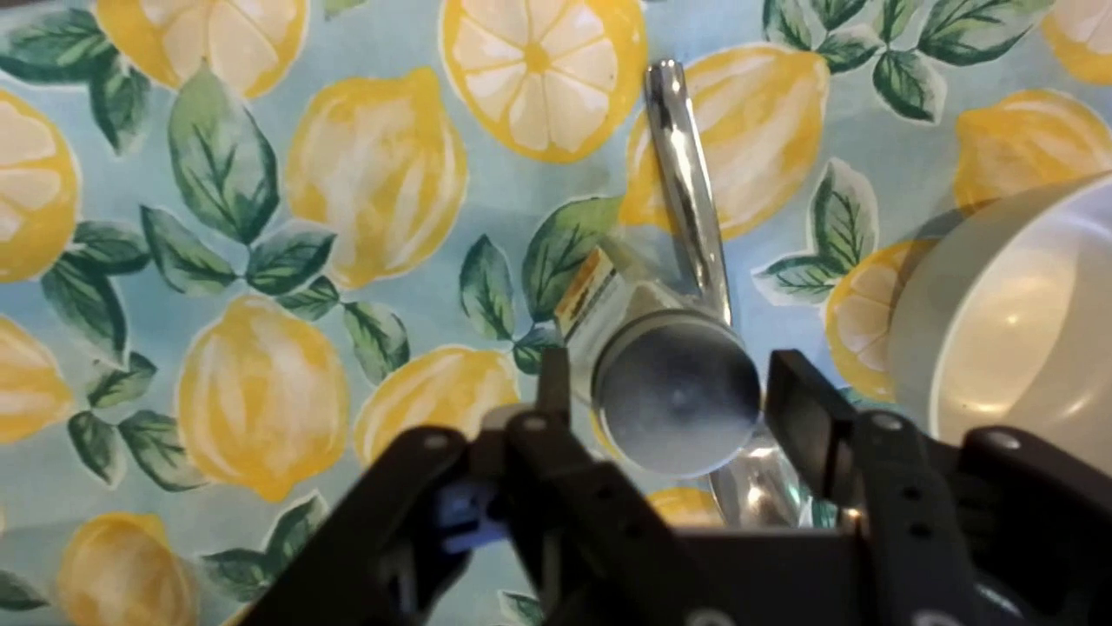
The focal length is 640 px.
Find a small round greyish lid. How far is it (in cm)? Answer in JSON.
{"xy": [678, 388], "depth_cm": 16.6}
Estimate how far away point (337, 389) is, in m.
0.265
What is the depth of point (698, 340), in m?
0.165
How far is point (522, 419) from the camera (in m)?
0.124
